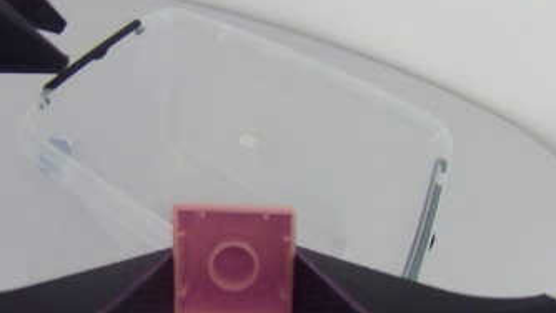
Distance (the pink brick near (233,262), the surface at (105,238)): 32 cm
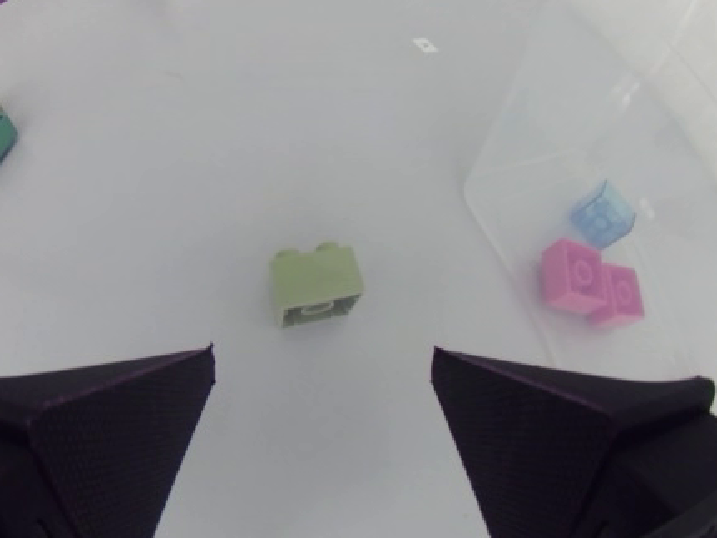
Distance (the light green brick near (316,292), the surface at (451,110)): 17 cm
